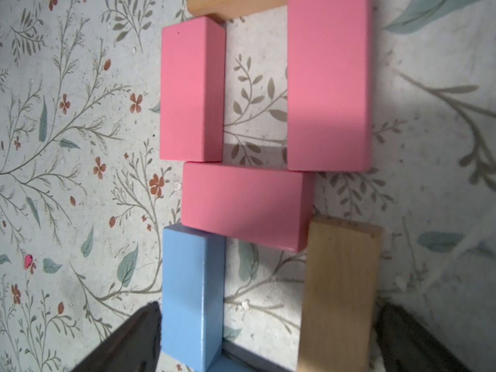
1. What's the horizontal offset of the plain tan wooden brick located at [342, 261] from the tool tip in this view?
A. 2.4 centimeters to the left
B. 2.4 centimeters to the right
B.
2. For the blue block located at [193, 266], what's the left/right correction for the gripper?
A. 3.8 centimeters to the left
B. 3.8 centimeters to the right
A.
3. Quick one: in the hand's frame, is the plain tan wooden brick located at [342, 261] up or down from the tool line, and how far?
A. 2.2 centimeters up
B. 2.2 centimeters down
A.
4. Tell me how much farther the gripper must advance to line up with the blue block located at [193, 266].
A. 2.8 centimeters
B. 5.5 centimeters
A.
